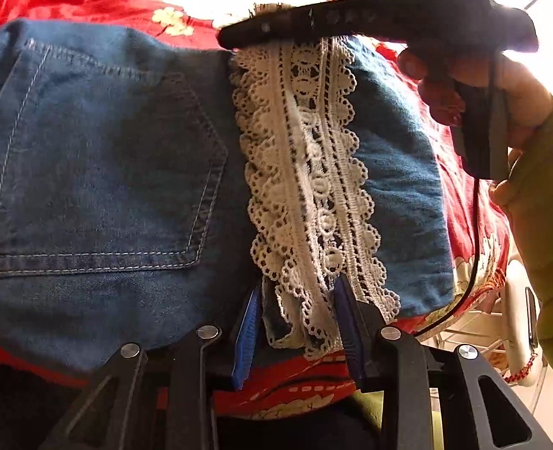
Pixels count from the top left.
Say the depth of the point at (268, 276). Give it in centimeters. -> Roughly 11.2 cm.
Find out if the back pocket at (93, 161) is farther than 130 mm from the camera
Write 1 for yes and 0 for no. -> 0
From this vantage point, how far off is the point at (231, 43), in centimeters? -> Roughly 12.7 cm.
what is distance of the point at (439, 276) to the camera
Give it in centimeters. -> Roughly 15.9 cm.
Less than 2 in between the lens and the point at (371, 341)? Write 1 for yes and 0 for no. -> 0
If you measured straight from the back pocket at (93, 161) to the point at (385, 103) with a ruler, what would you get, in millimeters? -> Roughly 179 mm.
